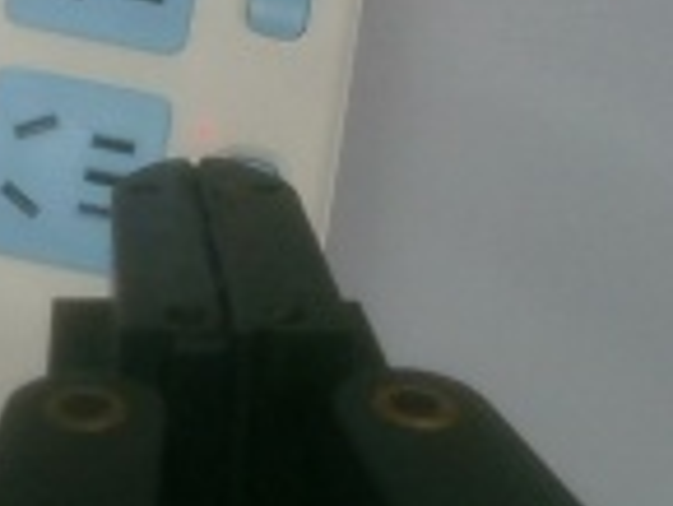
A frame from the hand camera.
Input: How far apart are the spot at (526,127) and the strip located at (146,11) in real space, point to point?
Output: Just about 91mm.
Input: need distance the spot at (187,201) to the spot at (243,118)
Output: Roughly 74mm in a straight line.
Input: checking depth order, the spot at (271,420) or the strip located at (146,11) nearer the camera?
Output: the spot at (271,420)
